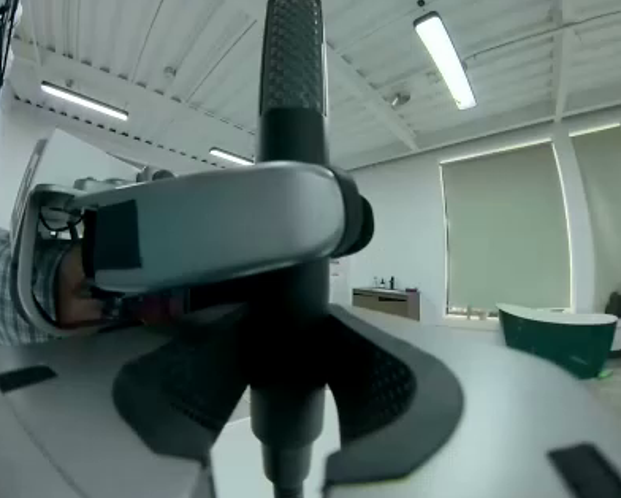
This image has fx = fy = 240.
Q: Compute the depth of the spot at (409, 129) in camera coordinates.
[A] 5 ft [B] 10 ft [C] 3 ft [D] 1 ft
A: [B]
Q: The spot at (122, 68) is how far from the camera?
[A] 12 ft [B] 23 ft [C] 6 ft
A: [C]
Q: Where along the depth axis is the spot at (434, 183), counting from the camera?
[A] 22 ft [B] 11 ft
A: [B]
